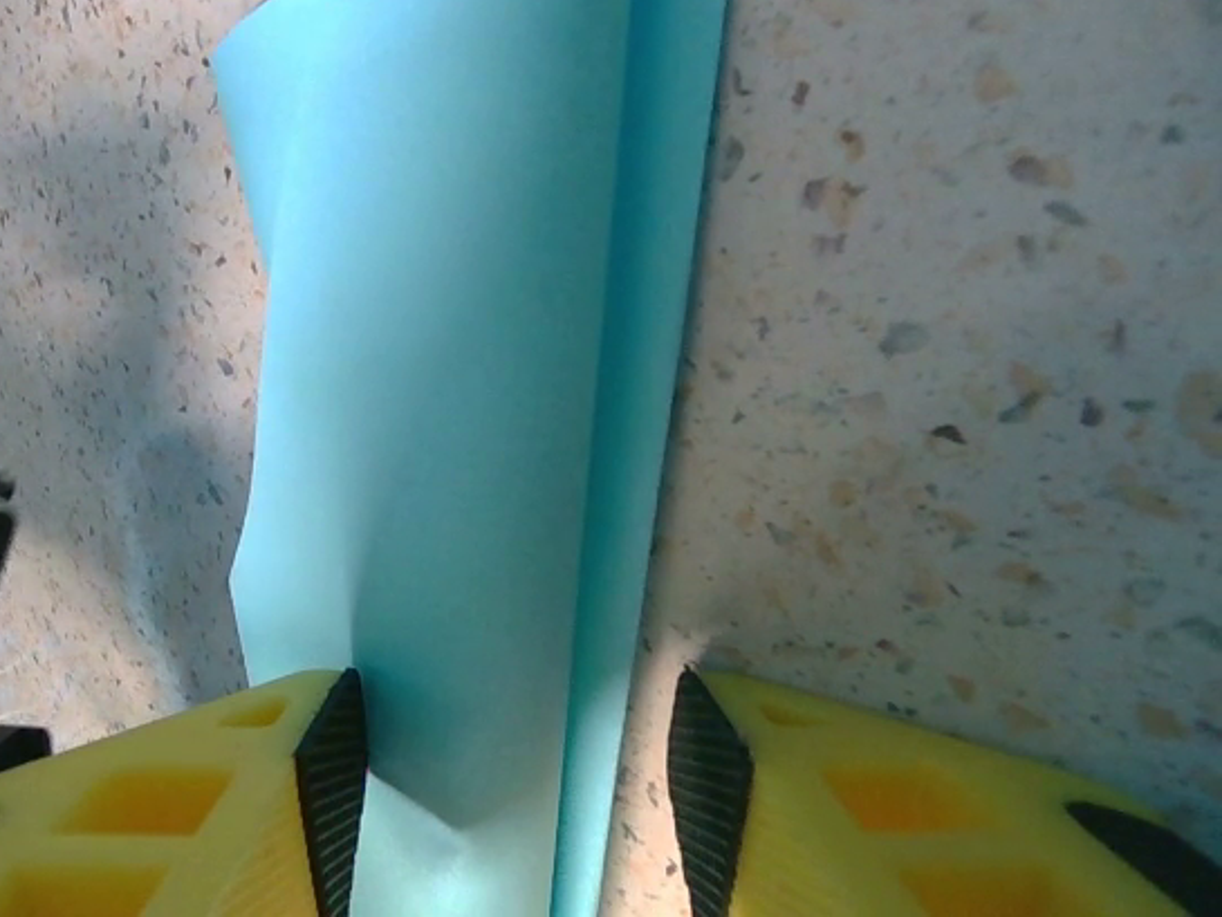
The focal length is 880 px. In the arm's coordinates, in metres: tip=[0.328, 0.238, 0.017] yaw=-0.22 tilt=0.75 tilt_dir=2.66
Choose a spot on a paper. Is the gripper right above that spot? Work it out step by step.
Paper: pixel (463, 292)
Spot straight below the gripper: (520, 713)
Error right in the image ≈ -0.007 m
Error up in the image ≈ 0.045 m
Image right, in the arm's axes = (cos(yaw), sin(yaw)) = (cos(-0.22), sin(-0.22)) = (0.976, -0.218)
Image up, in the arm's axes = (-sin(yaw), cos(yaw)) = (0.218, 0.976)
Move = error right × image right + error up × image up = -0.007 × (0.976, -0.218) + 0.045 × (0.218, 0.976) = (0.003, 0.045) m
Target = tip + move = (0.328, 0.238) + (0.003, 0.045) = (0.331, 0.283) m
Distance to move = √(0.003² + 0.045²) = 0.045 m
Lined up (within 0.02 m)? 0.045 ≥ 0.02, so no
